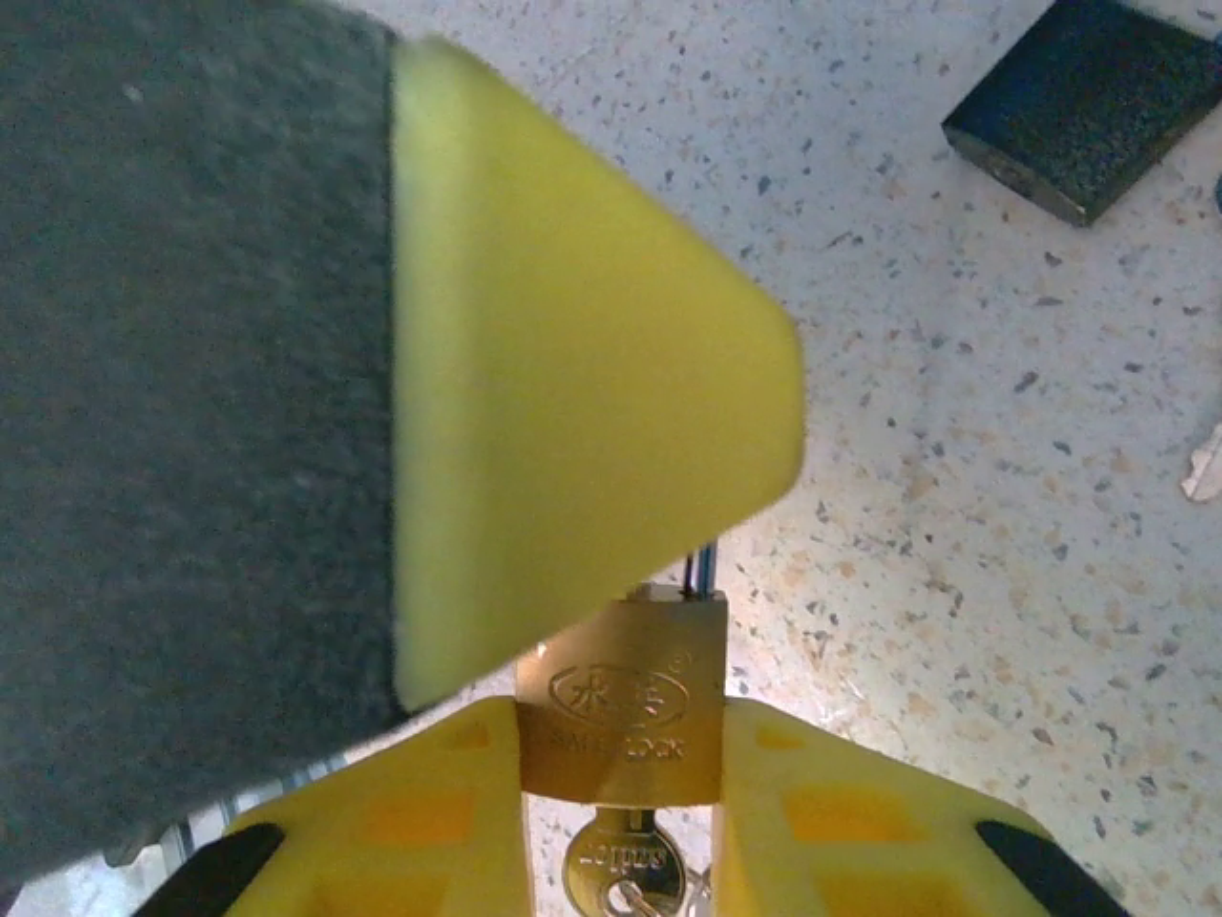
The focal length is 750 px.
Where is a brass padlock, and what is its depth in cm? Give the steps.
Pixel: (621, 696)
Endpoints: (518, 689), (722, 699)
Size in pixels = √((722 - 518)² + (699 - 689)²) = 204 px
Physical size ≈ 2.4 cm
Distance = focal length · physical size / size in pixels = 750 · 2.4 / 204 = 8.8 cm
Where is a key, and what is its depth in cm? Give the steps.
Pixel: (625, 870)
Endpoints: (564, 862), (682, 862)
Size in pixels = 682 - 564 = 118 px
Physical size ≈ 1.5 cm
Distance = focal length · physical size / size in pixels = 750 · 1.5 / 118 = 9.5 cm
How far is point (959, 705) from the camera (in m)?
0.123
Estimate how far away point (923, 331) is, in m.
0.139
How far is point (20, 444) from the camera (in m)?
0.033
